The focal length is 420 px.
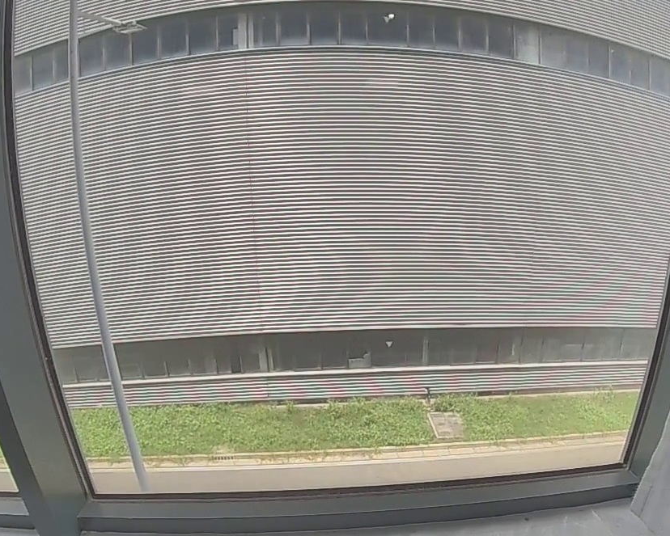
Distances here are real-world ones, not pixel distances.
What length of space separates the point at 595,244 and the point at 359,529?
820mm

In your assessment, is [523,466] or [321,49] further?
[523,466]

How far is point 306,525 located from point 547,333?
0.692m

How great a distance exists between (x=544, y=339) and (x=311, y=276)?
52.8 cm

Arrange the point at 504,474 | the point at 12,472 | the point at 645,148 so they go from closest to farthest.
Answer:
the point at 12,472
the point at 645,148
the point at 504,474

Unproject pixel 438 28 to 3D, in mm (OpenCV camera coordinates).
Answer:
(184, -457, 767)

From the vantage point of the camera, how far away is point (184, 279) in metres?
0.813

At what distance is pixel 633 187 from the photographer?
82.9 centimetres

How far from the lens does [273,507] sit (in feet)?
2.730

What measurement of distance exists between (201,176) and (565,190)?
0.711m

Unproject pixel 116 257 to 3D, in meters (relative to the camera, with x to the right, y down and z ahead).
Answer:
(-0.430, -0.038, 0.800)

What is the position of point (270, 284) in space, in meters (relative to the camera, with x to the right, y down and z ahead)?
(-0.124, 0.031, 0.825)

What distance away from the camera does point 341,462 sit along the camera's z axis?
0.887 metres

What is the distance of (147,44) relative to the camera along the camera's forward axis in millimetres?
745

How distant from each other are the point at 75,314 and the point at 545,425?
1.102 meters

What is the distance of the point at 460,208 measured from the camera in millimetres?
821

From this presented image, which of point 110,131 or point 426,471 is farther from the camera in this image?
point 426,471

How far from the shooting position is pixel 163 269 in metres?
0.808

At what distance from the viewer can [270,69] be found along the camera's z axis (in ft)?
2.522

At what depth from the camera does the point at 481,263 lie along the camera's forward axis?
0.838 meters

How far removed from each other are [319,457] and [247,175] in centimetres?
61.5

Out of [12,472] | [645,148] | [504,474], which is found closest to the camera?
[12,472]
